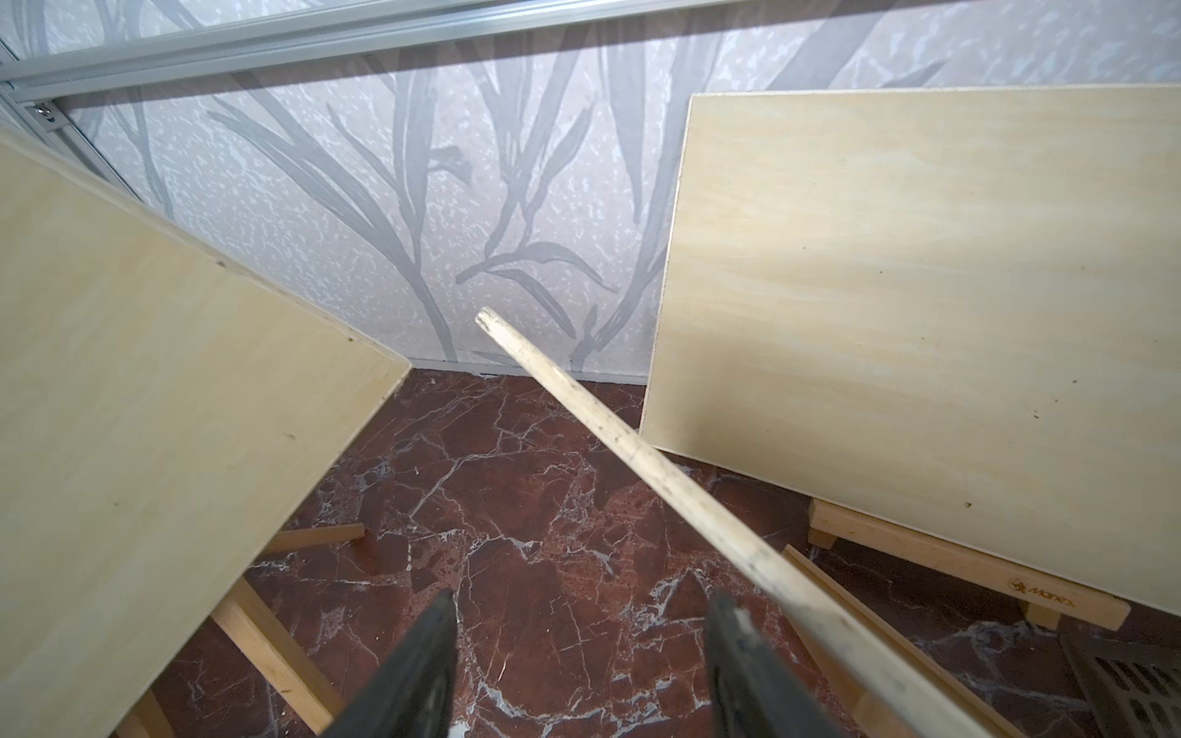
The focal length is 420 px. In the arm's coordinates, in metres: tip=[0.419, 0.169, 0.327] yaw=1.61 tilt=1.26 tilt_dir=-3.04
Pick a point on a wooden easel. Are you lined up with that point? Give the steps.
Wooden easel: at (243, 616)
Spot straight below the gripper: below the picture
Offset right in the picture ≈ -0.216 m
Offset up in the picture ≈ 0.043 m
Picture right, in the arm's axes = (cos(yaw), sin(yaw)) = (cos(1.61), sin(1.61)) = (-0.039, 0.999)
Picture up, in the arm's axes = (-sin(yaw), cos(yaw)) = (-0.999, -0.039)
Move = offset right * picture right + offset up * picture up = -0.216 * (-0.039, 0.999) + 0.043 * (-0.999, -0.039) = (-0.035, -0.217) m
New position = tip + move = (0.419, 0.169) + (-0.035, -0.217) = (0.384, -0.048) m
Length of the move = sqrt((-0.035)^2 + (-0.217)^2) = 0.220 m
Lined up (within 0.02 m)? 0.220 >= 0.02, so no
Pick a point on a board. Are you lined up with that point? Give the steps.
Board: at (916, 355)
Spot straight below the gripper: below the picture
Offset right in the picture ≈ 0.232 m
Offset up in the picture ≈ 0.201 m
Picture right, in the arm's axes = (cos(yaw), sin(yaw)) = (cos(1.61), sin(1.61)) = (-0.039, 0.999)
Picture up, in the arm's axes = (-sin(yaw), cos(yaw)) = (-0.999, -0.039)
Move = offset right * picture right + offset up * picture up = 0.232 * (-0.039, 0.999) + 0.201 * (-0.999, -0.039) = (-0.210, 0.224) m
New position = tip + move = (0.419, 0.169) + (-0.210, 0.224) = (0.209, 0.393) m
Length of the move = sqrt((-0.210)^2 + 0.224^2) = 0.307 m
Lined up (within 0.02 m)? 0.307 >= 0.02, so no
